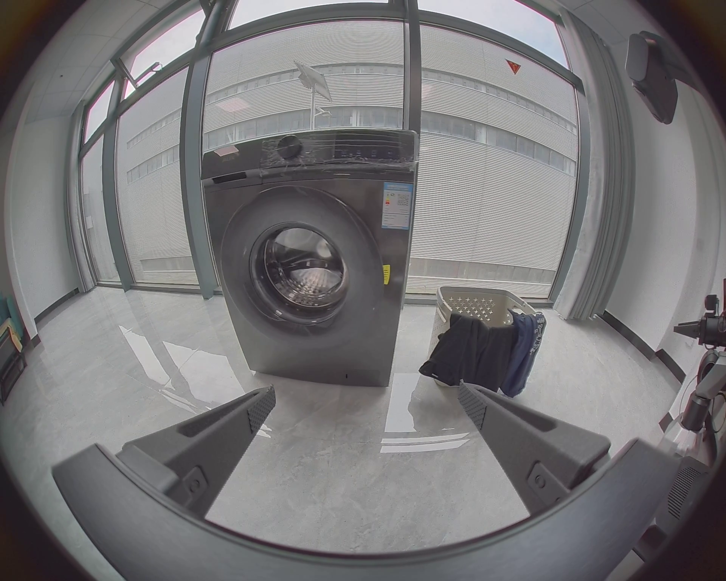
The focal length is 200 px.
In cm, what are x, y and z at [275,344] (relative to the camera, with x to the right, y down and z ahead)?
(-31.2, 19.3, 65.7)

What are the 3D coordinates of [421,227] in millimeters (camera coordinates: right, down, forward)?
(384, -409, 1219)

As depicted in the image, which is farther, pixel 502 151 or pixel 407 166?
pixel 502 151

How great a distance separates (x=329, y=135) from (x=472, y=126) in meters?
1.15

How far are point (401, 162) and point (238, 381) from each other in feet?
3.15

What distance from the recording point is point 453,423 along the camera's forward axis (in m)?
0.57

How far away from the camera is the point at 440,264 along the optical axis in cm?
132.0

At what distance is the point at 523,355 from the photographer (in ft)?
1.82

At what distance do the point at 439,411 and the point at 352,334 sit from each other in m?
0.44

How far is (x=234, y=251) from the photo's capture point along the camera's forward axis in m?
0.51

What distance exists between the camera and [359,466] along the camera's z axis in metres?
0.46

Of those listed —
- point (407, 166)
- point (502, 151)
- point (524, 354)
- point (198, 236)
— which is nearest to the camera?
point (407, 166)

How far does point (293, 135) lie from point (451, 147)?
1076 mm

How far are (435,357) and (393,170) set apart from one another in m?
0.57

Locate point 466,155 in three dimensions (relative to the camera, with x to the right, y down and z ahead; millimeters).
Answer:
(656, -849, 997)

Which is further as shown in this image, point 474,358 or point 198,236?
point 198,236

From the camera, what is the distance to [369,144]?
379 millimetres

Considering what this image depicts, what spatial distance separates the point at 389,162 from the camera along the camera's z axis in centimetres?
39.0

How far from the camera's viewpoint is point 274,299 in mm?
597

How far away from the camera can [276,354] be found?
2.229ft

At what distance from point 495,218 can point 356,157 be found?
4.026 feet

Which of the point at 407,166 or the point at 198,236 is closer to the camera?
the point at 407,166

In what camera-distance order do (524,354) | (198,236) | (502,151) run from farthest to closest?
(198,236) > (502,151) > (524,354)
